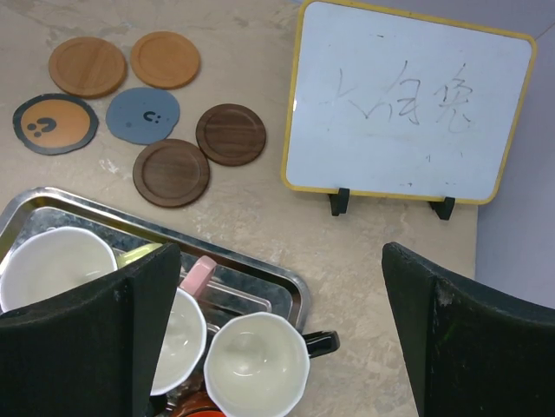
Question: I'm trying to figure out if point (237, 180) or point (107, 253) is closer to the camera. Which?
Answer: point (107, 253)

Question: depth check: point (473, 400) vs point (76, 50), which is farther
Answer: point (76, 50)

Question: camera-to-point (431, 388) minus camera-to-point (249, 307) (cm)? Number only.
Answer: -28.8

